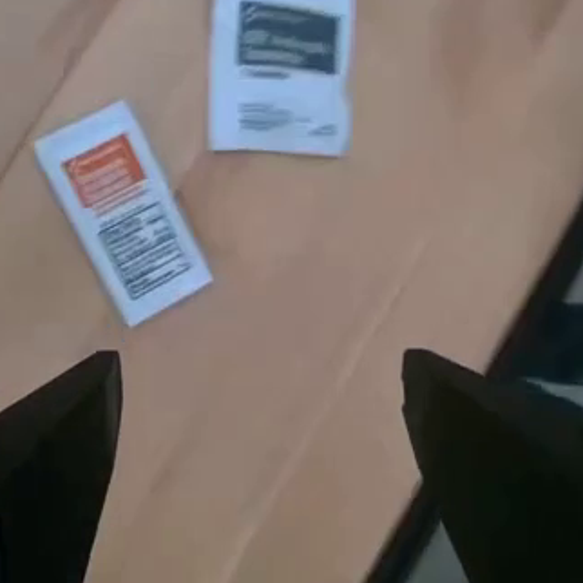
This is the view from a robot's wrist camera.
For the orange-printed packet at 122,210, the width is 1.3 in.
The estimated length of the orange-printed packet at 122,210 is 2.5 in.
The range from the camera to the dark-printed packet at 281,82 is 7.6 in.
